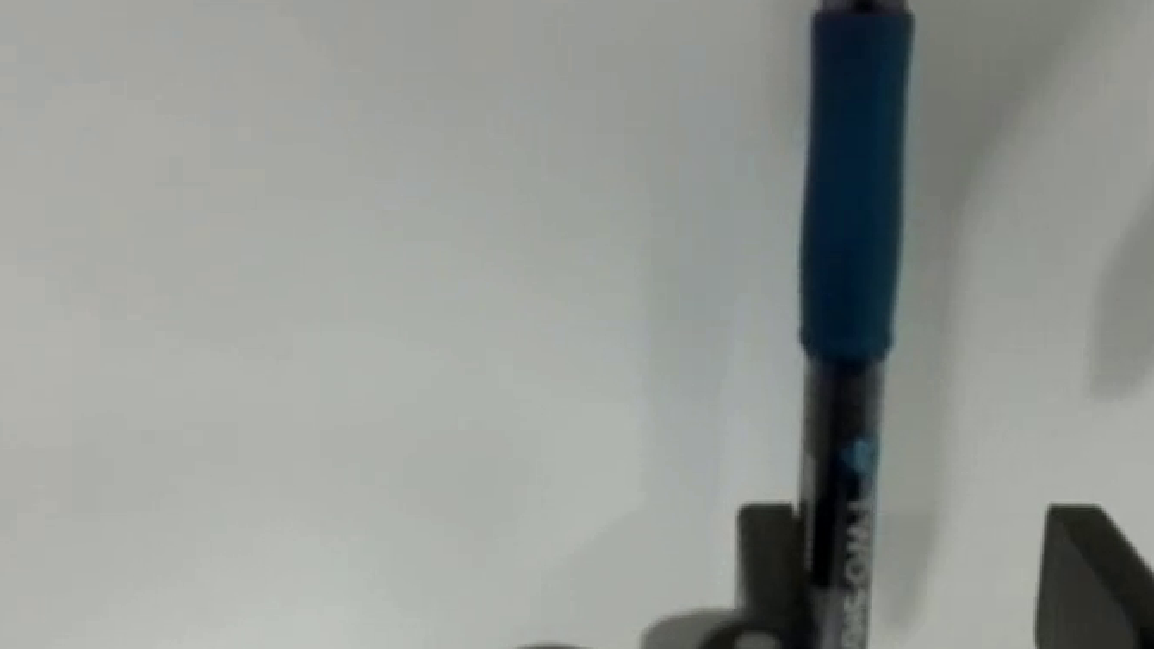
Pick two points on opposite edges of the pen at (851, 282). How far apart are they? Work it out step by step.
Physical size: about 1.2 cm
Opposite edges: (801, 280), (895, 285)
Size in pixels = sqrt((895 - 801)^2 + (285 - 280)^2) = 94 px
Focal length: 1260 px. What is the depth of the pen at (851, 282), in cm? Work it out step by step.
Distance from the camera = focal length * physical size / size in pixels = 1260 * 1.2 / 94 = 16.1 cm
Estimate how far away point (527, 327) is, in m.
0.181
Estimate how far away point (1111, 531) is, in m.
0.157
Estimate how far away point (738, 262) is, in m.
0.179
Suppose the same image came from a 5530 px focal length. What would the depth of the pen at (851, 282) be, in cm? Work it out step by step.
Distance from the camera = focal length * physical size / size in pixels = 5530 * 1.2 / 94 = 70.6 cm
